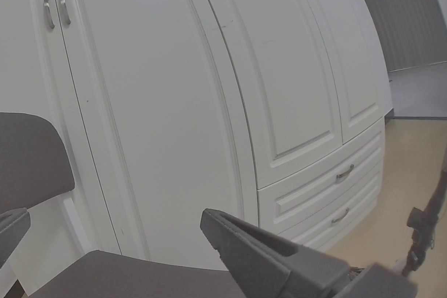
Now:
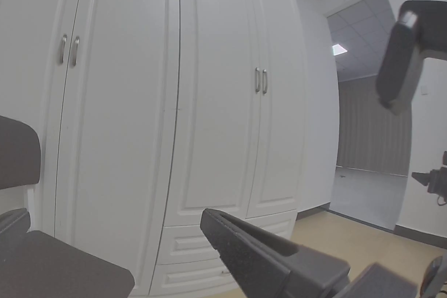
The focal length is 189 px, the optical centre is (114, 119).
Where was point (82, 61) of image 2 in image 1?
[77, 16]
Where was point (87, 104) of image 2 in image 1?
[103, 61]
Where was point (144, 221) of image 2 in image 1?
[232, 191]
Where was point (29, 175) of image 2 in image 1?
[57, 180]
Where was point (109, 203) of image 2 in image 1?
[179, 184]
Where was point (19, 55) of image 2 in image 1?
[3, 41]
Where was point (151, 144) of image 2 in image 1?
[207, 83]
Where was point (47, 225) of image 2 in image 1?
[106, 240]
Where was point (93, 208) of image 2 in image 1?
[160, 198]
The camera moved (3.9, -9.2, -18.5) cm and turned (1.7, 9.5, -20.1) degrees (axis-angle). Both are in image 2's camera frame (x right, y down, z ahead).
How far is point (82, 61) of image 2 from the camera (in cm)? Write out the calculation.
Match in image 1: (77, 16)
Lens distortion: too large to triangulate
Depth ≈ 63.3 cm
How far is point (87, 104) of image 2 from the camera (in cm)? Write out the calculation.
Match in image 1: (103, 61)
Lens distortion: small
With the camera's turn undone = (103, 61) rotated by (-1.7, -9.5, 20.1) degrees = (92, 60)
Shift in y = 60 - 104 = -44 px
Pixels from centre = 60 - 119 = -59 px
Depth = (focal length * move down - pixels from centre * move ahead) / shift = (189 * (-9.2) - (-59) * (-18.5)) / (-44) = (-1738.8 - 1091.5) / (-44) = -2830.3 / (-44) = 64.3 cm
